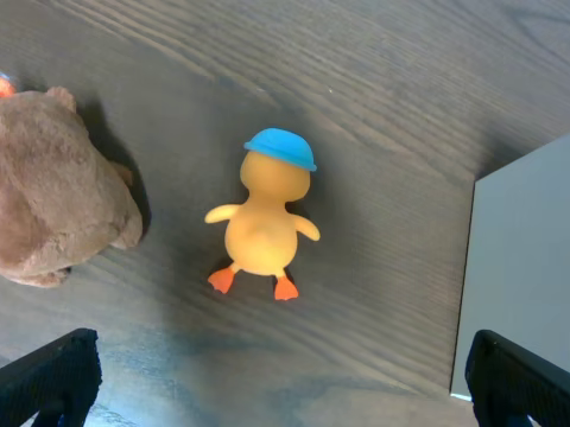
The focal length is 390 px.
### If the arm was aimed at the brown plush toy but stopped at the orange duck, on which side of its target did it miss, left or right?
Right.

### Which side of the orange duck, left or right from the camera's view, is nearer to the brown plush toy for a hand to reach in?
Left.

